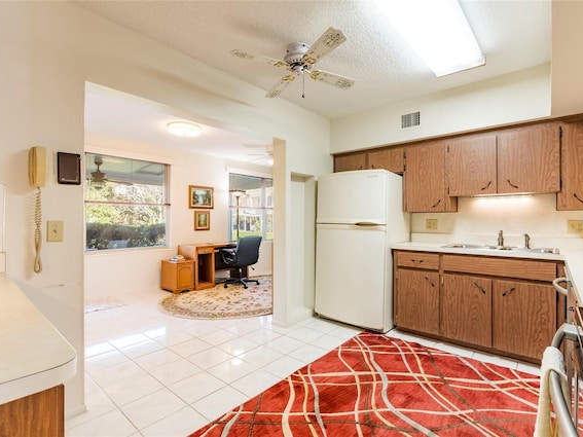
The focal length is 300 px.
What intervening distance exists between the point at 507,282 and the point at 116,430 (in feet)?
9.91

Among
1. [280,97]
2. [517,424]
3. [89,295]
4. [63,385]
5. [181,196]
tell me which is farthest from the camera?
[181,196]

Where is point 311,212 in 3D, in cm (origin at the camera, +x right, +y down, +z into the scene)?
(24, -8, 378)

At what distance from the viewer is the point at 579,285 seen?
122cm

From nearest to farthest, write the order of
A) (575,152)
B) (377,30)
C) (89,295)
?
(377,30)
(575,152)
(89,295)

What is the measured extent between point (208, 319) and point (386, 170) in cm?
271

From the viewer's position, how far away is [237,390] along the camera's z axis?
213 centimetres

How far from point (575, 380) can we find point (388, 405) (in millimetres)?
1338

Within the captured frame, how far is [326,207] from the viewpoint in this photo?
356 cm

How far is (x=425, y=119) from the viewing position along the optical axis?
10.6ft

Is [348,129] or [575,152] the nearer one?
[575,152]

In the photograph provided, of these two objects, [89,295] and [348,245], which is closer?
[348,245]

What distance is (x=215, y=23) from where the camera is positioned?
6.75 ft

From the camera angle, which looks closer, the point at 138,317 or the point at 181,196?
the point at 138,317

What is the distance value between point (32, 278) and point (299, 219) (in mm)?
2513

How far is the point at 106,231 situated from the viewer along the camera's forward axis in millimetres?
4658

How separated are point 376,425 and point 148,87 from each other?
8.79 ft

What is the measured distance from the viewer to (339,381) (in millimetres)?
2240

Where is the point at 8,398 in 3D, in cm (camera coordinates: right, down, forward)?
(-52, 33, 56)

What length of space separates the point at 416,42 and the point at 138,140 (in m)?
4.19

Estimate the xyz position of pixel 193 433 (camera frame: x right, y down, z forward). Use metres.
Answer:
(-0.55, 1.20, 1.69)

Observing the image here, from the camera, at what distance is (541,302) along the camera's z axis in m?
2.44

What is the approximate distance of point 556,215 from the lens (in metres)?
2.82
